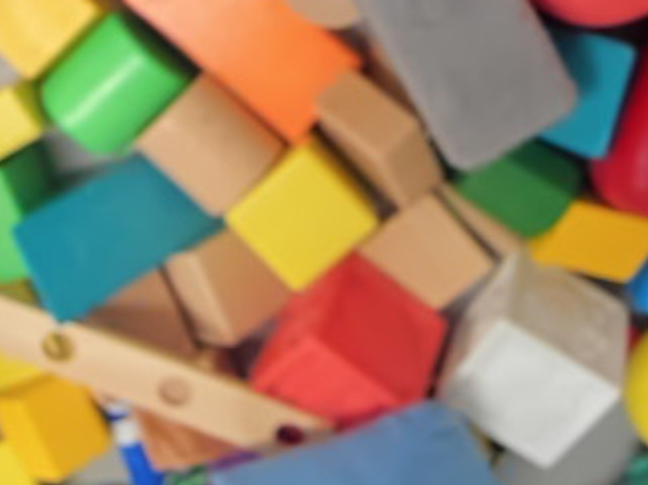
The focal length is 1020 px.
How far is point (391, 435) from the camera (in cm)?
38.5
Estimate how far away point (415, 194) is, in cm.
41.5
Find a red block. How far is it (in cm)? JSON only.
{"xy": [349, 355], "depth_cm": 40.3}
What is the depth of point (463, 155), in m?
0.368
